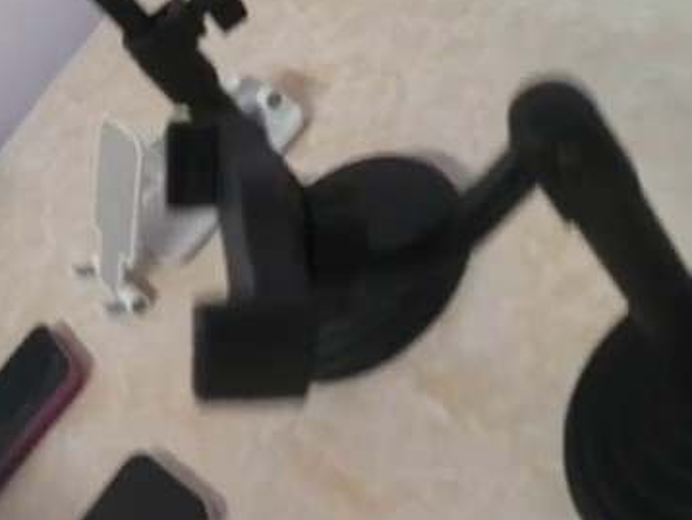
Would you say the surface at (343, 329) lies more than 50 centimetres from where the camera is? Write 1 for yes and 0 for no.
0
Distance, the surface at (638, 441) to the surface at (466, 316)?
It's about 10.5 centimetres.
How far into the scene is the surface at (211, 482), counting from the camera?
Close to 41.0 centimetres.
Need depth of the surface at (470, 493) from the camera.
The surface at (470, 493) sits about 33.6 centimetres away.
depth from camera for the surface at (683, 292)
23.2 centimetres or so.
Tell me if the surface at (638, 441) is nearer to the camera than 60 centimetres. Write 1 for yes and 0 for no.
1
